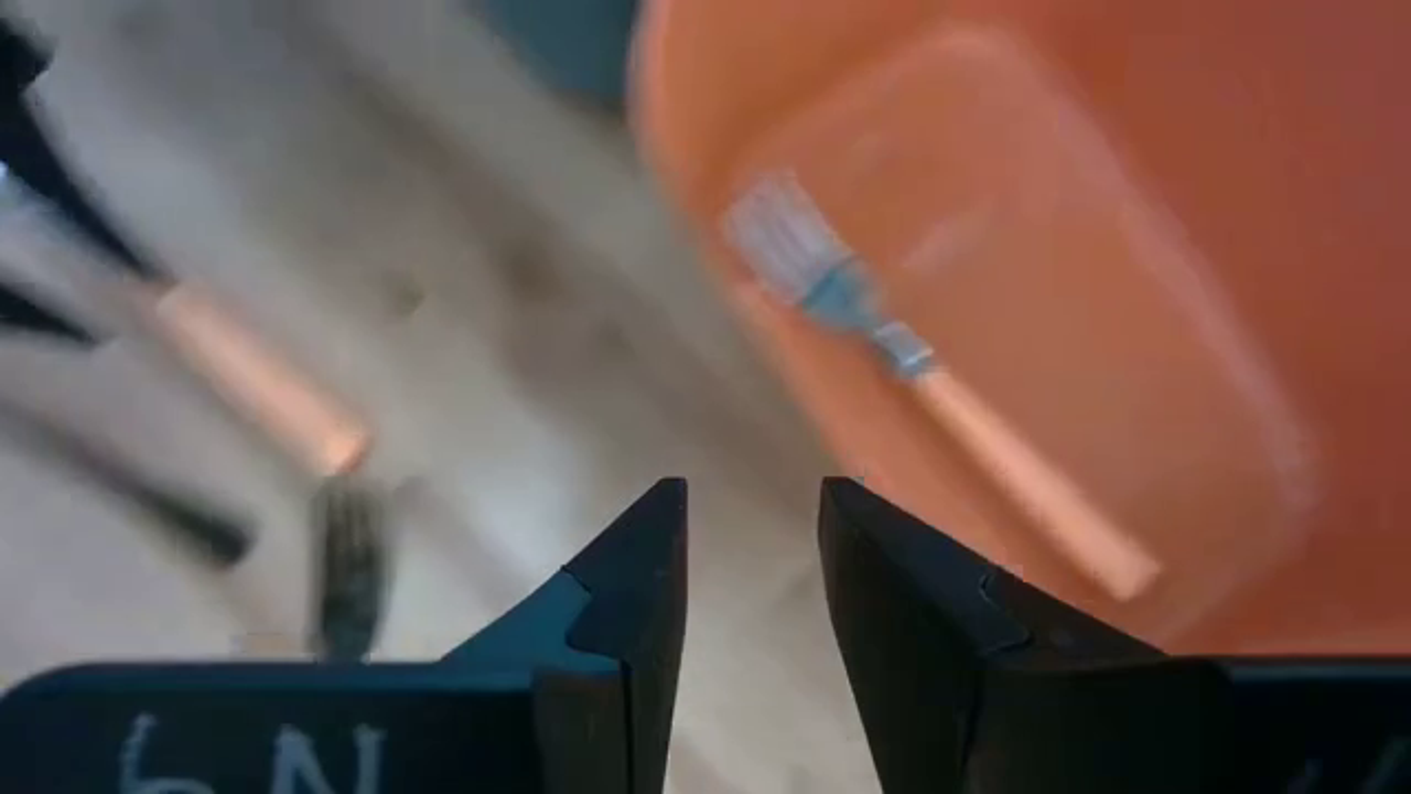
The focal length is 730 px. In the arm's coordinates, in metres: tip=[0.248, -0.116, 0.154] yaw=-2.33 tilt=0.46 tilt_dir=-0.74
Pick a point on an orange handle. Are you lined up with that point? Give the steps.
Orange handle: pixel (1090, 539)
Where the gripper would land: (737, 491)
Gap right in the image: about 0.129 m
Gap up in the image: about -0.018 m
Image right, in the arm's axes = (cos(yaw), sin(yaw)) = (cos(-2.33), sin(-2.33)) = (-0.688, -0.725)
Image up, in the arm's axes = (-sin(yaw), cos(yaw)) = (0.725, -0.688)
Move = gap right * image right + gap up * image up = 0.129 * (-0.688, -0.725) + (-0.018) * (0.725, -0.688) = (-0.102, -0.081) m
Target = tip + move = (0.248, -0.116) + (-0.102, -0.081) = (0.146, -0.197) m
Length of the move = sqrt((-0.102)^2 + (-0.081)^2) = 0.130 m
Lined up (within 0.02 m)? 0.130 >= 0.02, so no
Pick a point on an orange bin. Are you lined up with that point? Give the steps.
Orange bin: pixel (1105, 173)
Where the gripper would land: (737, 491)
Gap right in the image: about 0.144 m
Gap up in the image: about 0.121 m
Image right, in the arm's axes = (cos(yaw), sin(yaw)) = (cos(-2.33), sin(-2.33)) = (-0.688, -0.725)
Image up, in the arm's axes = (-sin(yaw), cos(yaw)) = (0.725, -0.688)
Move = gap right * image right + gap up * image up = 0.144 * (-0.688, -0.725) + 0.121 * (0.725, -0.688) = (-0.011, -0.188) m
Target = tip + move = (0.248, -0.116) + (-0.011, -0.188) = (0.237, -0.304) m
Length of the move = sqrt((-0.011)^2 + (-0.188)^2) = 0.188 m
Lined up (within 0.02 m)? 0.188 >= 0.02, so no
